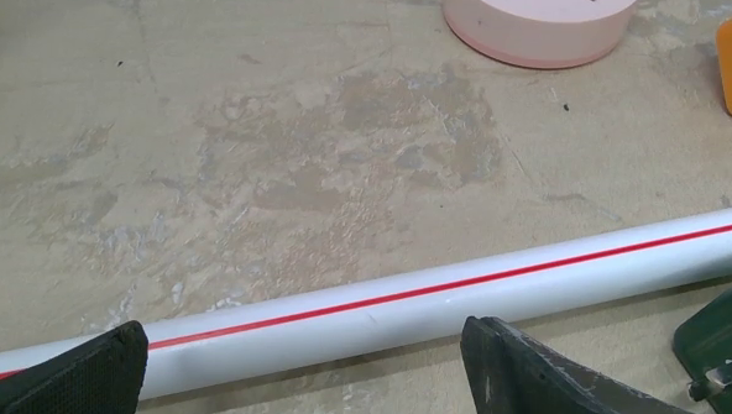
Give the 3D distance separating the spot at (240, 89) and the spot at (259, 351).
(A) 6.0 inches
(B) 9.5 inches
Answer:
(A)
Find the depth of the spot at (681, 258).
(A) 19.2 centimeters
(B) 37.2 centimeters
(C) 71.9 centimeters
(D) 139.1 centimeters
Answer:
(A)
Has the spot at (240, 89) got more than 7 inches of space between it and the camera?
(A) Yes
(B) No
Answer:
(A)
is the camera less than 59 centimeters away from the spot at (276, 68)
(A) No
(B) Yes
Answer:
(B)
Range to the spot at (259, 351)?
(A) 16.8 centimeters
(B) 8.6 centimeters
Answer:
(A)
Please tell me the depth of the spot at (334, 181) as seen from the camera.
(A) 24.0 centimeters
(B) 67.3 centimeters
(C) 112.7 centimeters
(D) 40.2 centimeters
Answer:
(A)
